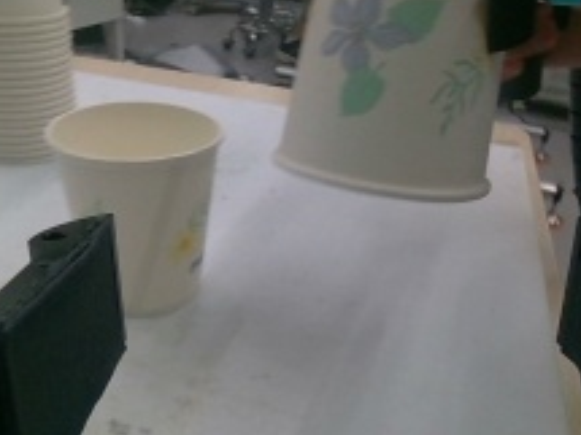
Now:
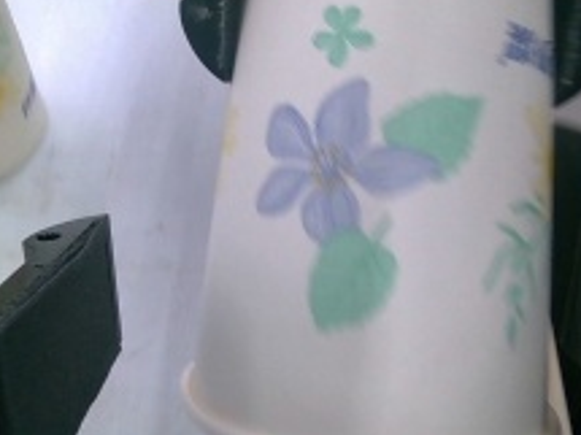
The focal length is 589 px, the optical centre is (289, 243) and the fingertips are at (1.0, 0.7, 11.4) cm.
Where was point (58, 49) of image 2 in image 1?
[221, 253]
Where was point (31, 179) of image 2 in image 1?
[174, 321]
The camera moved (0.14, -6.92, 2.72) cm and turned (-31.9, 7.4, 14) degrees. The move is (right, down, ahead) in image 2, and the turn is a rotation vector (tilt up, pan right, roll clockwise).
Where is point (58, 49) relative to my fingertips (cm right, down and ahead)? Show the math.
In image 1: (221, 253)
Lens distortion: small
With the camera's turn undone = (221, 253) rotated by (31.9, -7.4, -14) degrees = (83, -79)
Shift in y = -79 - 49 = -128 px
Pixels from centre = -79 - 243 = -322 px
Depth = (focal length · move down - pixels from centre · move ahead) / shift = (589 · (-6.92) - (-322) · 2.72) / (-128) = (-4075.88 - (-875.84)) / (-128) = -3200.04 / (-128) = 25.0 cm
Right of the camera = (x - centre x) · depth / focal length = (58 - 289) · 25.0 / 589 = -9.8 cm
Down from the camera = (y - centre y) · depth / focal length = (49 - 243) · 25.0 / 589 = -8.2 cm
Offset = (right, down, depth) - fingertips = (-9.8, -8.2, 25.0) - (1.0, 0.7, 11.4) = (-10.8, -8.9, 13.6) cm
Between the fingers? no
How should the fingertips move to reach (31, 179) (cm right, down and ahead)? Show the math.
In image 1: (174, 321)
Lens distortion: small
With the camera's turn undone = (174, 321) rotated by (31.9, -7.4, -14) degrees = (61, 17)
Shift in y = 17 - 179 = -162 px
Pixels from centre = 17 - 243 = -226 px
Depth = (focal length · move down - pixels from centre · move ahead) / shift = (589 · (-6.92) - (-226) · 2.72) / (-162) = (-4075.88 - (-614.72)) / (-162) = -3461.16 / (-162) = 21.4 cm
Right of the camera = (x - centre x) · depth / focal length = (31 - 289) · 21.4 / 589 = -9.4 cm
Down from the camera = (y - centre y) · depth / focal length = (179 - 243) · 21.4 / 589 = -2.3 cm
Offset = (right, down, depth) - fingertips = (-9.4, -2.3, 21.4) - (1.0, 0.7, 11.4) = (-10.4, -3.0, 10.0) cm
Between the fingers? no
